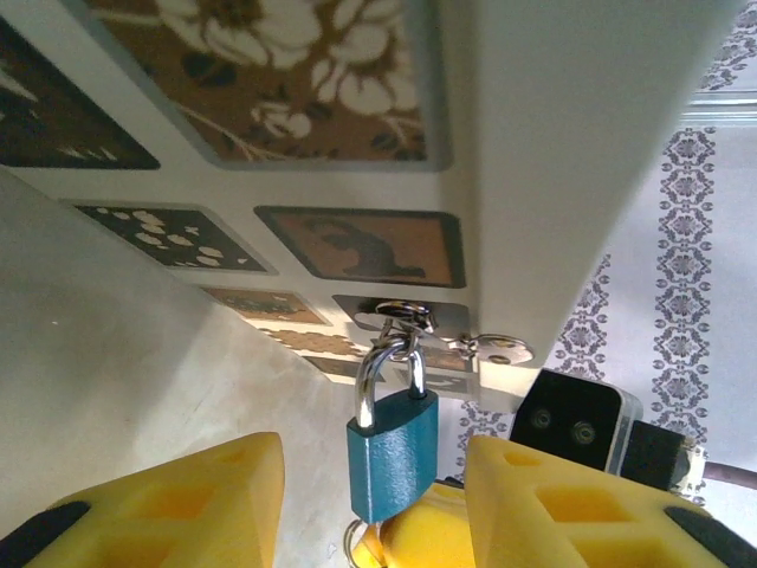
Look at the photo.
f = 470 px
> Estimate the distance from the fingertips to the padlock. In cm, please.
0.9 cm.
